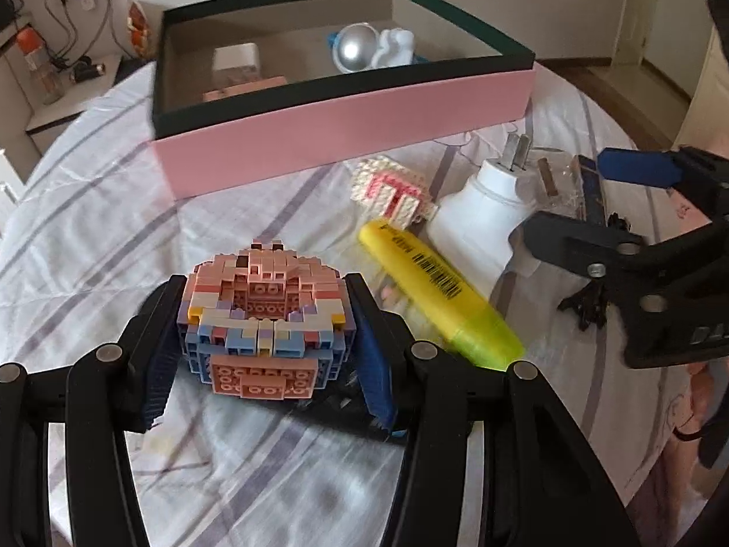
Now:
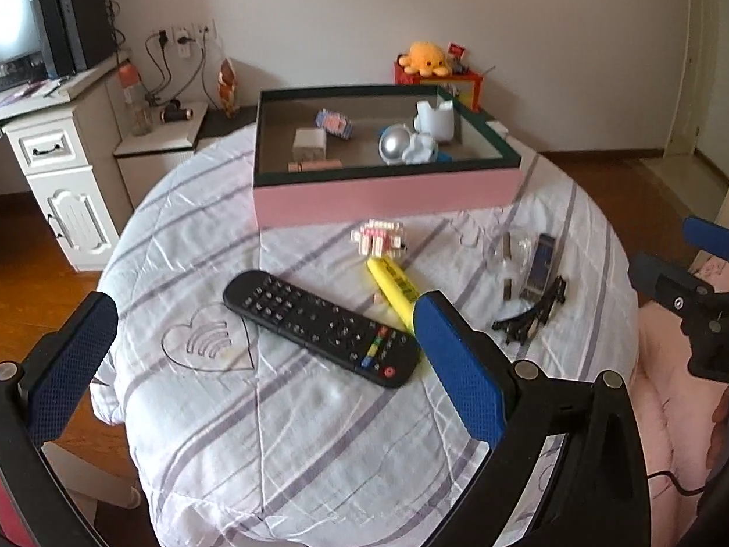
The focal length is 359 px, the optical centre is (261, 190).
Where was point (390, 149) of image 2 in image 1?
[352, 56]
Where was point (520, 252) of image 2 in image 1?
[567, 184]
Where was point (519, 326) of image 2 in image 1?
[595, 299]
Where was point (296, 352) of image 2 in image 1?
[273, 426]
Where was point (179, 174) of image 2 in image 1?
[66, 140]
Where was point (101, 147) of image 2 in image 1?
[11, 126]
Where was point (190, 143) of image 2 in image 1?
hidden
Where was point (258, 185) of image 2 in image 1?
[165, 133]
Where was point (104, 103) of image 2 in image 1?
[7, 76]
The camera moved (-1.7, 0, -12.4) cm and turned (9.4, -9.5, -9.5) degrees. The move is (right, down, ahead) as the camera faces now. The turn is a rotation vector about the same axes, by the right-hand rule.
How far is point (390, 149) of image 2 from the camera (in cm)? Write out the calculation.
Same point in image 1: (352, 56)
Lens distortion: too large to triangulate
Estimated depth ≈ 38.3 cm
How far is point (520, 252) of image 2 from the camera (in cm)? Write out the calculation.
Same point in image 1: (567, 184)
Lens distortion: too large to triangulate
Estimated depth ≈ 25.5 cm
